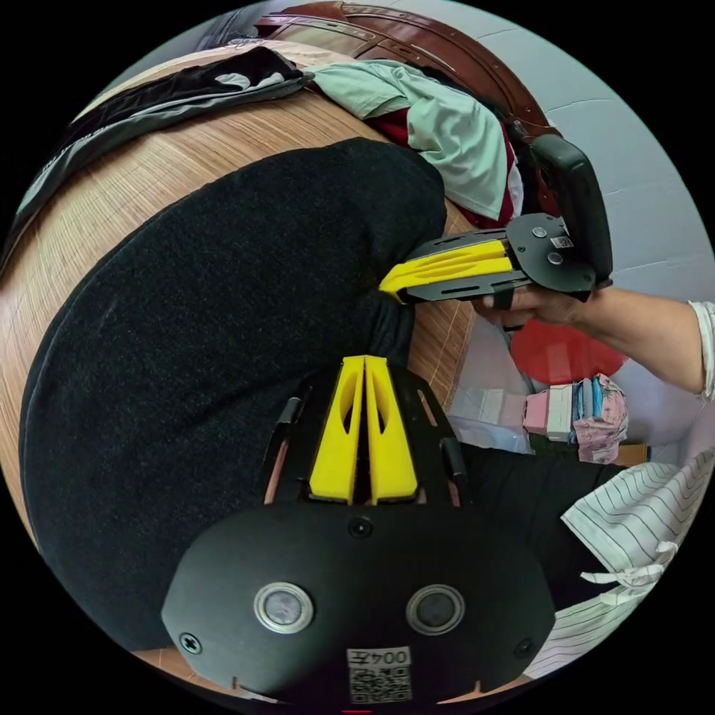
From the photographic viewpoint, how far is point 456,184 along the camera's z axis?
0.31 m

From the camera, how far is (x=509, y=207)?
39.6 cm
